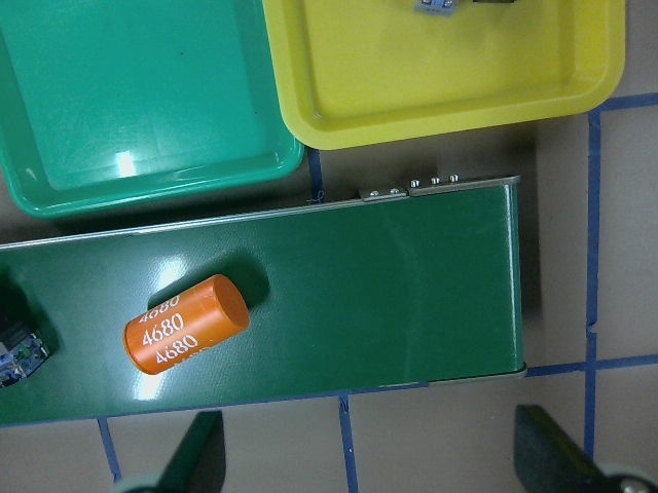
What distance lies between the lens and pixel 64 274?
0.371 meters

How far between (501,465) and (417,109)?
362 mm

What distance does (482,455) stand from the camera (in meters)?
0.481

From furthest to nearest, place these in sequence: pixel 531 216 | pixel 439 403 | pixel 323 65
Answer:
pixel 439 403 → pixel 531 216 → pixel 323 65

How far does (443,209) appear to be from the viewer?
1.145 ft

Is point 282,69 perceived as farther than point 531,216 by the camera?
No

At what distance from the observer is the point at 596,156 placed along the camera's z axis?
40.4 cm

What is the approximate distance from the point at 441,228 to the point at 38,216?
332 millimetres

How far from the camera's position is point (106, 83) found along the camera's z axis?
0.397 metres

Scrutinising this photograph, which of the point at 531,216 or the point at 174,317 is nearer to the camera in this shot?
the point at 174,317

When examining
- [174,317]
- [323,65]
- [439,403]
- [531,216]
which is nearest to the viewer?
[174,317]

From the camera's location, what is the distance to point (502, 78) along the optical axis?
0.388m

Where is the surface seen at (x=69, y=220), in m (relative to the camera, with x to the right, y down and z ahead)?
(-0.234, -0.024, 0.427)

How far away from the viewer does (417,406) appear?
1.535 feet

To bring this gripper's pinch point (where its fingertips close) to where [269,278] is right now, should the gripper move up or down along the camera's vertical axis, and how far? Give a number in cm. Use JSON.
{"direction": "up", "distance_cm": 3.3}

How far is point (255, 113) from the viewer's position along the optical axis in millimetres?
400

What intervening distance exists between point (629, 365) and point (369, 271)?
28.6 cm

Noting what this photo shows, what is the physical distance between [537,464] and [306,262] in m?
0.250

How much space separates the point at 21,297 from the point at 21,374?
0.198ft

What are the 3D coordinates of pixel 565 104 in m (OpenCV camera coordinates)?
(0.180, -0.109, 0.365)

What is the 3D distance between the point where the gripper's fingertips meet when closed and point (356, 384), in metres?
0.232

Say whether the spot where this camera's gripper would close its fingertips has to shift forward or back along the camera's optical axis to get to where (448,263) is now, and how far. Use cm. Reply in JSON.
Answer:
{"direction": "forward", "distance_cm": 19.9}

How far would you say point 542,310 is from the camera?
0.440m

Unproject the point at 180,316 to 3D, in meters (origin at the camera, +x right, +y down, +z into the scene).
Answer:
(-0.110, 0.051, 0.350)

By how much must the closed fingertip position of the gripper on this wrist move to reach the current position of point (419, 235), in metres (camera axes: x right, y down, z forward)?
(0.054, -0.066, 0.194)

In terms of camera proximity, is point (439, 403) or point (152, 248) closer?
point (152, 248)

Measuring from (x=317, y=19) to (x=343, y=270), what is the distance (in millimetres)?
201
